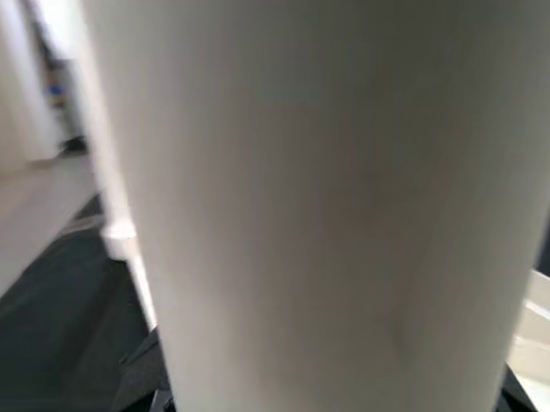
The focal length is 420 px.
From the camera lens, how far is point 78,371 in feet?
1.088

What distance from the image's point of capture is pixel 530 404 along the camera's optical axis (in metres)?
0.066

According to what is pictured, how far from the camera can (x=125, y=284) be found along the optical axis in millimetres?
427

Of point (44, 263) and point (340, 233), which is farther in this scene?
point (44, 263)

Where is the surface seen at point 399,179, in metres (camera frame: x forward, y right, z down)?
(0.043, 0.012, -0.003)

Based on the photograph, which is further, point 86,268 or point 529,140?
point 86,268

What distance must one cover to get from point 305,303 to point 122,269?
1.436 ft

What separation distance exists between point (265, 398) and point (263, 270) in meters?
0.021

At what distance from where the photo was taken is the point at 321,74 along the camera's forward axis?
4.0 cm

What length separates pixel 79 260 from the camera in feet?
1.550

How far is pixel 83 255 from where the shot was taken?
48.0 centimetres

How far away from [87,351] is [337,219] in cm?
36.8

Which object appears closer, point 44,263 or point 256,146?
point 256,146

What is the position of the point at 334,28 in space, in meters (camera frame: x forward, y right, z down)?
(0.038, 0.005, -0.016)

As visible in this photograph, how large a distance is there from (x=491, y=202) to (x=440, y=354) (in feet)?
0.069

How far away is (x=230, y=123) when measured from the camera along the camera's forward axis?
0.043m

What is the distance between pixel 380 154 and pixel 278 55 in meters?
0.014

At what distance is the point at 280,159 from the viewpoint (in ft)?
0.141

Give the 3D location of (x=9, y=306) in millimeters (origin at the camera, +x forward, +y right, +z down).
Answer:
(409, -266, 101)

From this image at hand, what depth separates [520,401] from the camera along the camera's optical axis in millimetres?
66
